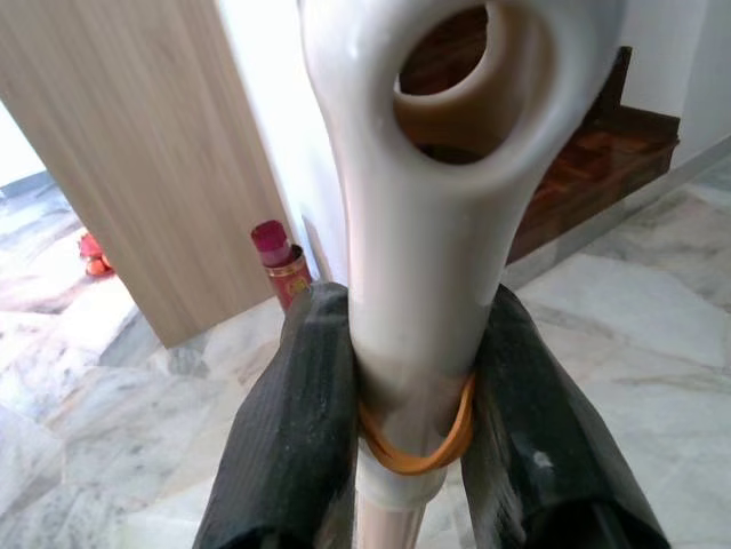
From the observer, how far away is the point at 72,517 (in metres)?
0.96

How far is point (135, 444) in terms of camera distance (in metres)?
1.08

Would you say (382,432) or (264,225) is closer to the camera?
(382,432)

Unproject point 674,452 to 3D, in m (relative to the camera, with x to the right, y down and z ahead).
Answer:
(0.547, 0.318, 0.833)

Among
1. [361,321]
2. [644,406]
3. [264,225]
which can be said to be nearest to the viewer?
[361,321]

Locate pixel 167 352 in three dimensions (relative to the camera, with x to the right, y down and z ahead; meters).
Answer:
(-0.569, 0.218, 1.305)

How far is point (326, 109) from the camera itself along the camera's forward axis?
0.06 metres

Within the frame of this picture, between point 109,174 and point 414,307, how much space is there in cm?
114.3

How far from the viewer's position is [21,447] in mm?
1140

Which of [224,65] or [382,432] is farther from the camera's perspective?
[224,65]

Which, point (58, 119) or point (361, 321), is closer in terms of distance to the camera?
point (361, 321)

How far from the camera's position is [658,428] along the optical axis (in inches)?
34.04

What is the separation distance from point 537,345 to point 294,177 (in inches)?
40.26

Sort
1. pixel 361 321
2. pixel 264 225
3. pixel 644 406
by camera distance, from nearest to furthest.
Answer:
pixel 361 321 → pixel 644 406 → pixel 264 225

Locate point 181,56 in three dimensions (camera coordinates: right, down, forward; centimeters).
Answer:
(-40.0, -46.2, 97.9)

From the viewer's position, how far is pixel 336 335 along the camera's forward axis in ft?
0.23

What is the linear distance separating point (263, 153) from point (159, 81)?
11.09 inches

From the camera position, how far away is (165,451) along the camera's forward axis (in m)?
1.05

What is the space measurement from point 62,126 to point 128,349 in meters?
0.67

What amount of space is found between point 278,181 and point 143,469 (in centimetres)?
73.8

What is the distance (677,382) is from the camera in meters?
0.92

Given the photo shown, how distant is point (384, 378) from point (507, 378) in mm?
18

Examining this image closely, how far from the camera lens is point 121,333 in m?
1.41
